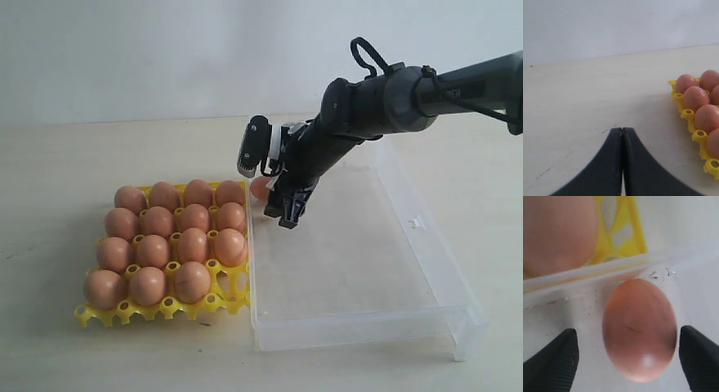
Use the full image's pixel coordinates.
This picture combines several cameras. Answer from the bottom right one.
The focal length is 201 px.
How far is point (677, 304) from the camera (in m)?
0.157
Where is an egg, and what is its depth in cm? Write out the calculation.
Location: (639, 328)
Edges: (637, 279), (642, 381)
Size in the image = √((642 − 637)² + (381 − 279)²) = 102 px
True size ≈ 5.5 cm
Depth = focal length × true size ÷ size in the image = 201 × 5.5 ÷ 102 = 10.8 cm
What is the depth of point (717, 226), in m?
0.180
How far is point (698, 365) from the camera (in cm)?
9.4
